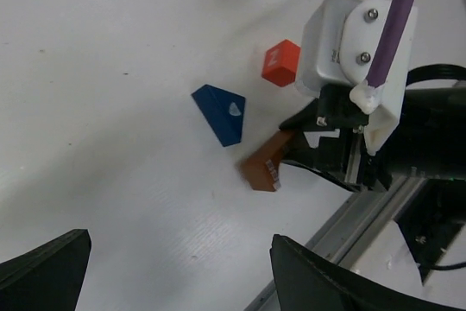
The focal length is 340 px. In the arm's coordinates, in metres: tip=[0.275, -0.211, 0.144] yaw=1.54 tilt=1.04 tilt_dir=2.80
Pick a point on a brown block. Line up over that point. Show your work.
Brown block: at (259, 168)
Spot straight below the gripper: (107, 234)
Offset right in the picture ≈ 0.119 m
Offset up in the picture ≈ 0.057 m
Picture right, in the arm's axes = (cos(yaw), sin(yaw)) = (cos(1.54), sin(1.54)) = (0.031, 1.000)
Picture up, in the arm's axes = (-sin(yaw), cos(yaw)) = (-1.000, 0.031)
Move = offset right × picture right + offset up × picture up = 0.119 × (0.031, 1.000) + 0.057 × (-1.000, 0.031) = (-0.053, 0.121) m
Target = tip + move = (0.275, -0.211) + (-0.053, 0.121) = (0.222, -0.090) m
Length of the move = √((-0.053)² + 0.121²) = 0.132 m
Lined up already (within 0.02 m)? 0.132 ≥ 0.02, so no
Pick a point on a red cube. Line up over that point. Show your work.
Red cube: at (282, 57)
Spot straight below the gripper: (107, 234)
Offset right in the picture ≈ 0.150 m
Offset up in the picture ≈ 0.166 m
Picture right, in the arm's axes = (cos(yaw), sin(yaw)) = (cos(1.54), sin(1.54)) = (0.031, 1.000)
Picture up, in the arm's axes = (-sin(yaw), cos(yaw)) = (-1.000, 0.031)
Move = offset right × picture right + offset up × picture up = 0.150 × (0.031, 1.000) + 0.166 × (-1.000, 0.031) = (-0.161, 0.155) m
Target = tip + move = (0.275, -0.211) + (-0.161, 0.155) = (0.114, -0.056) m
Length of the move = √((-0.161)² + 0.155²) = 0.223 m
Lined up already (within 0.02 m)? 0.223 ≥ 0.02, so no
